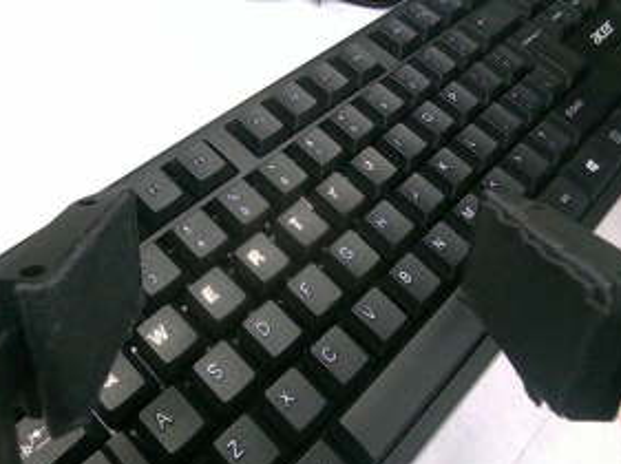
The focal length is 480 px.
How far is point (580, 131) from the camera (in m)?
0.197
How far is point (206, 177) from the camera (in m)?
0.162
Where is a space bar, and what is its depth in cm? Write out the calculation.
Location: (376, 418)
Opposite edges: (390, 365), (429, 401)
Apparent span = sqrt((429 - 390)**2 + (401 - 365)**2) = 53 px
Actual span ~ 1.5 cm
Depth = focal length * actual span / apparent span = 480 * 1.5 / 53 = 13.6 cm
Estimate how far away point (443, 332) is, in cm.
15.0
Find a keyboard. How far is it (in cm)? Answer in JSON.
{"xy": [306, 356], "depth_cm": 14.1}
